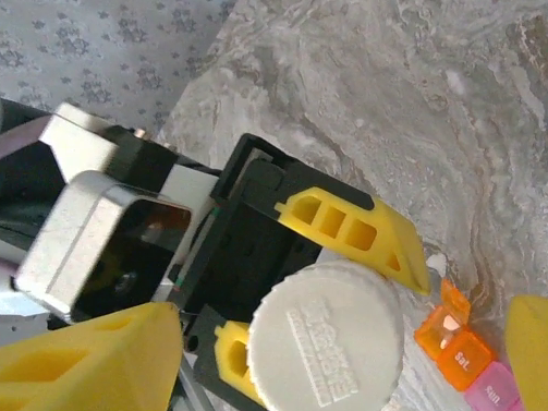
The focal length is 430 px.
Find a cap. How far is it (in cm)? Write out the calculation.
Position in the image: (326, 347)
Edges: (248, 339), (403, 339)
Size in the image = 403 - 248 = 155 px
Actual size ≈ 4.0 cm
Depth = focal length × actual size / size in the image = 430 × 4.0 / 155 = 11.1 cm
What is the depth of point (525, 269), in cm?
34.2
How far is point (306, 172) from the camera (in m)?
0.17
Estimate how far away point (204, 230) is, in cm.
18.8
